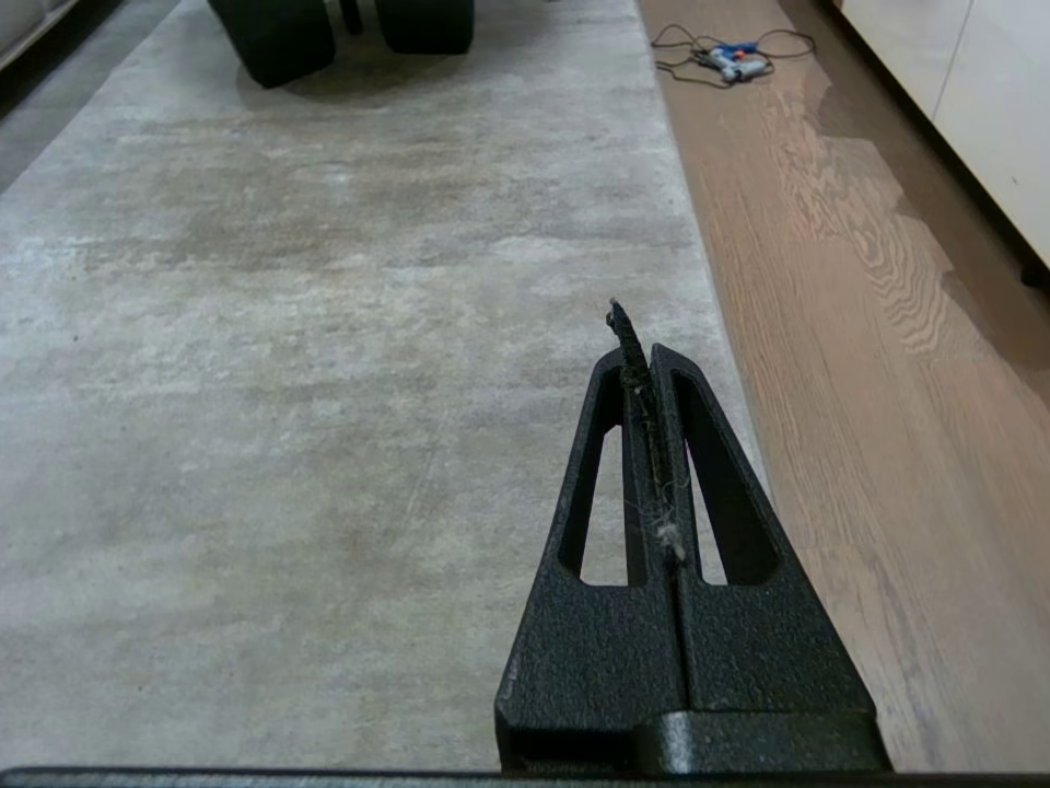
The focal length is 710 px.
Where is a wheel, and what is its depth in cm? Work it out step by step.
Pixel: (284, 31)
Opposite edges: (233, 43), (334, 43)
Span in the image = 334 - 233 = 101 px
True span ≈ 24.3 cm
Distance = focal length · true span / span in the image = 710 · 24.3 / 101 = 170.8 cm
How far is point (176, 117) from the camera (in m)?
1.666
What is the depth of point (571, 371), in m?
1.070
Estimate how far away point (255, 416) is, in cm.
103.4
